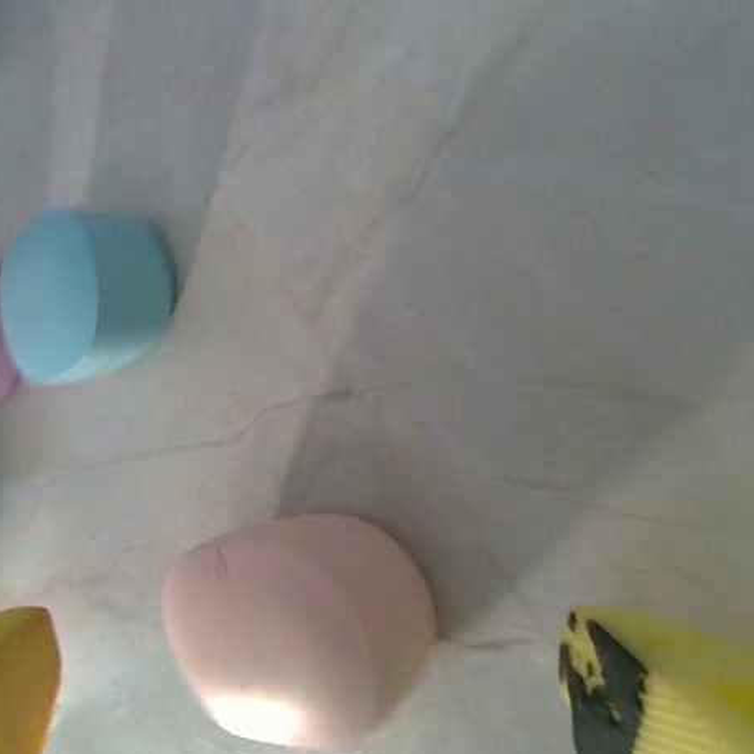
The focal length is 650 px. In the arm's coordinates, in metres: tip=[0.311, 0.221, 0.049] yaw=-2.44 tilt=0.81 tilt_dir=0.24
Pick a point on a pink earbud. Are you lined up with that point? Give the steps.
Pink earbud: pixel (297, 626)
Where the gripper would land if it went straight down: (392, 595)
Error right in the picture ~ -0.012 m
Error up in the picture ~ -0.005 m
Picture right, in the arm's axes = (cos(yaw), sin(yaw)) = (cos(-2.44), sin(-2.44)) = (-0.764, -0.645)
Picture up, in the arm's axes = (-sin(yaw), cos(yaw)) = (0.645, -0.764)
Move = error right * picture right + error up * picture up = -0.012 * (-0.764, -0.645) + (-0.005) * (0.645, -0.764) = (0.006, 0.012) m
Goal = tip + move = (0.311, 0.221) + (0.006, 0.012) = (0.317, 0.233) m
Length of the move = sqrt(0.006**2 + 0.012**2) = 0.013 m
Lined up (within 0.02 m)? 0.013 < 0.02, so yes
